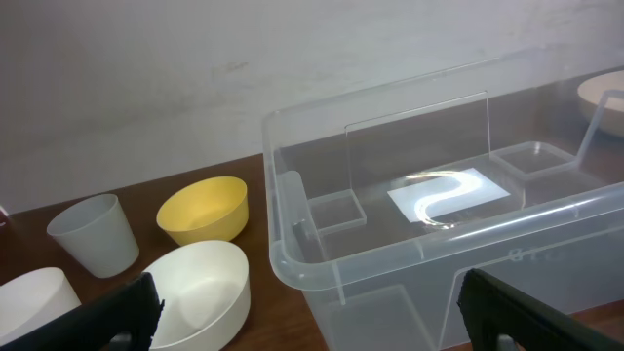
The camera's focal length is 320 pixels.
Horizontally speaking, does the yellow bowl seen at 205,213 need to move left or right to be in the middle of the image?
right
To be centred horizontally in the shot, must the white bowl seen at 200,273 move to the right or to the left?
right
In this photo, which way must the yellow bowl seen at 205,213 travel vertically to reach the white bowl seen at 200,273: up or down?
down
